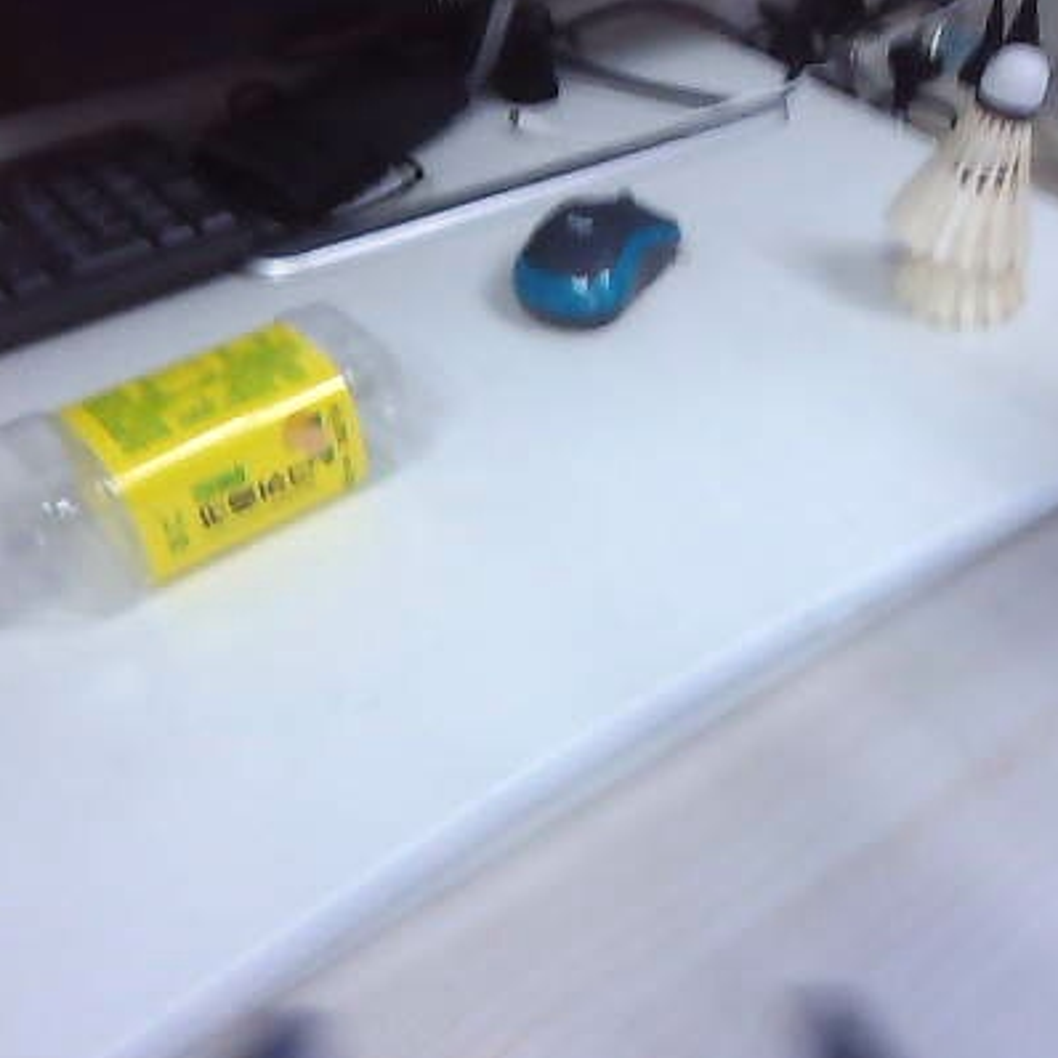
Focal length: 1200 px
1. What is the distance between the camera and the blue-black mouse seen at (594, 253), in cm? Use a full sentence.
The range from the camera to the blue-black mouse seen at (594, 253) is 52.8 cm.
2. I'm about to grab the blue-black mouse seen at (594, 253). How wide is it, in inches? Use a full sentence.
The real-world width of the blue-black mouse seen at (594, 253) is close to 2.0 in.
